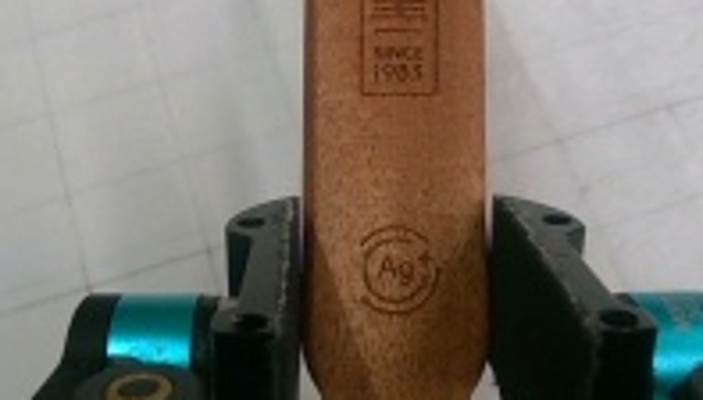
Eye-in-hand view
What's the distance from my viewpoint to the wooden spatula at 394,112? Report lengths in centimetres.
Roughly 8.9 cm.

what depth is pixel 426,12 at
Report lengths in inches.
About 3.6 in from the camera.

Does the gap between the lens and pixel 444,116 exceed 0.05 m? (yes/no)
yes

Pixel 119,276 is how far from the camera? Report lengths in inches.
5.6 in, roughly.

